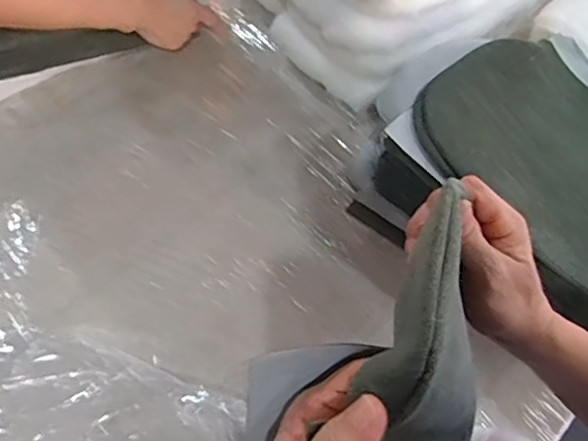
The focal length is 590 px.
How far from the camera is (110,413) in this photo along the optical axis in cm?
72.8

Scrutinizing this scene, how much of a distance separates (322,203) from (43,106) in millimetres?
468

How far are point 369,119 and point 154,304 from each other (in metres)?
0.423

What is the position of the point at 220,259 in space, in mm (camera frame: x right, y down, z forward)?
(-97, 54, 829)

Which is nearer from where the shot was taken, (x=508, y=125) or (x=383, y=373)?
(x=383, y=373)

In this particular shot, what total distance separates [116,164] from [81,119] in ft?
0.335

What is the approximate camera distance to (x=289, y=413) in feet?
1.121

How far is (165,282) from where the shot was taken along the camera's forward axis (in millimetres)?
823

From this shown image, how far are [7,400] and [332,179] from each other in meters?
0.495

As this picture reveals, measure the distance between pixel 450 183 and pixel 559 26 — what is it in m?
0.654

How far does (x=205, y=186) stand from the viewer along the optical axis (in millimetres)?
889

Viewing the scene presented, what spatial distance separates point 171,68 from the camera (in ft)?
3.344

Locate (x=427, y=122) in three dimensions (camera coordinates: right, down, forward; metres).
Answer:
(0.171, -0.125, 0.734)

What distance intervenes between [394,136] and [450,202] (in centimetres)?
40.2

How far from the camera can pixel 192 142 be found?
932 millimetres

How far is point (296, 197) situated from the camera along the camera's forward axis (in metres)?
0.871

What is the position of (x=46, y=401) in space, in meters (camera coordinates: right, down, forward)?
(-0.287, 0.214, 0.736)

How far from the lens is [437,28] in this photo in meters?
0.864

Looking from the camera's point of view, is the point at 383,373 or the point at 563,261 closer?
the point at 383,373

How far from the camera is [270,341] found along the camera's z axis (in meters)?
0.766

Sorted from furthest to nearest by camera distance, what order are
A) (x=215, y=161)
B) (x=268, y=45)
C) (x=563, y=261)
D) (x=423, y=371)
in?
1. (x=268, y=45)
2. (x=215, y=161)
3. (x=563, y=261)
4. (x=423, y=371)

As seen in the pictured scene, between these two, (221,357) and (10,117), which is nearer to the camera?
(221,357)

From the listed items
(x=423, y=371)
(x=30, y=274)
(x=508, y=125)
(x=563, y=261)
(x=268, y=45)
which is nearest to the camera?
(x=423, y=371)
